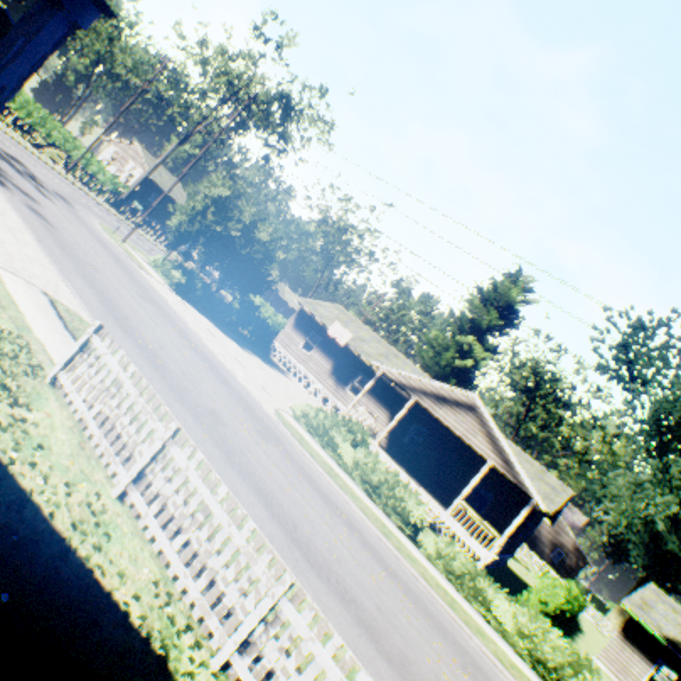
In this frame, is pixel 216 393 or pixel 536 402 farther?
pixel 536 402

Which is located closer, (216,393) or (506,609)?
(216,393)

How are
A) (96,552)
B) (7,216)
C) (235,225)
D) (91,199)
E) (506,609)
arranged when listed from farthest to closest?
(91,199) → (235,225) → (506,609) → (7,216) → (96,552)

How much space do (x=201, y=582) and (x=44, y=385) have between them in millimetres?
4109

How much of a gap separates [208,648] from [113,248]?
75.6 ft

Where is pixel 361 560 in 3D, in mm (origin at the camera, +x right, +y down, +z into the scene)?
(429, 5444, 14578)

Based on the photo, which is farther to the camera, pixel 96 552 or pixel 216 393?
pixel 216 393

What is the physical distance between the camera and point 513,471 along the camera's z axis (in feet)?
94.9

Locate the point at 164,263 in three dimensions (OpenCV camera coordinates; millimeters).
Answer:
(-10407, -4542, 30441)

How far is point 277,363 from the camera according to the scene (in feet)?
133

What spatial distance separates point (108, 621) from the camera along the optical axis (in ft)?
18.3

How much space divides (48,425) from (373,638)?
7.21m

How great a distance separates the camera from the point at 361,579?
43.7 ft

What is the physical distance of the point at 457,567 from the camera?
2061 cm

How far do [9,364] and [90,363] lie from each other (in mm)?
1189

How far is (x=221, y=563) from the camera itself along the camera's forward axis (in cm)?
677

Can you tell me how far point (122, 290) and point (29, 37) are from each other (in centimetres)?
1630

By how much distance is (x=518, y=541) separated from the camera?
3732 centimetres

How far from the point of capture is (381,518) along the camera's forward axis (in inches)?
821

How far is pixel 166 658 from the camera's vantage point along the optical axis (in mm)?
5810

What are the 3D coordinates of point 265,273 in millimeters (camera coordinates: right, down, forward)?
(-5045, -4484, 35024)

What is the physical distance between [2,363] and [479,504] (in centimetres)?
4019

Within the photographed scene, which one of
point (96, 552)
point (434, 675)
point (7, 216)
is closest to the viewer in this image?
point (96, 552)
